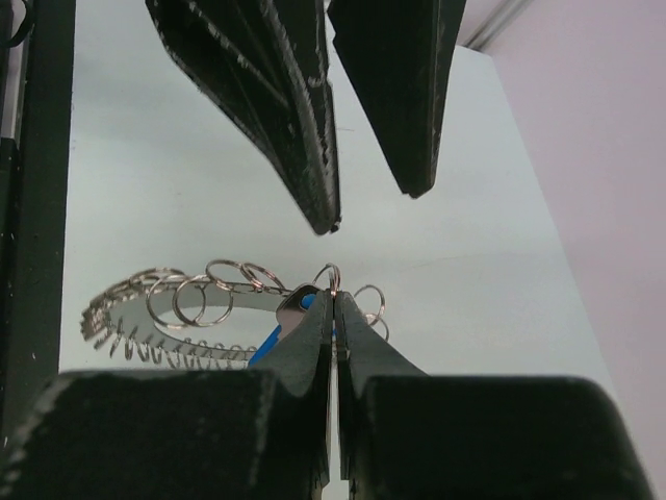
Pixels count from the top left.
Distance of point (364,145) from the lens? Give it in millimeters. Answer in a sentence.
From the viewpoint of this photo, point (364,145) is 549 millimeters away.
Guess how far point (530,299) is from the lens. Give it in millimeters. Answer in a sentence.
The range from the camera to point (530,299) is 582 millimeters.
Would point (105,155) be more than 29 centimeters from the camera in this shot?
Yes
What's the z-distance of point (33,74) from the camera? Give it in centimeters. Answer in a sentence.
Measured from the camera, point (33,74) is 38.9 centimeters away.
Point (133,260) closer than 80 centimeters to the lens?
Yes
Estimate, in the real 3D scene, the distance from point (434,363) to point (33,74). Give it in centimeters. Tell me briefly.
Straight-line distance, point (434,363) to point (33,74): 51.1 centimeters.
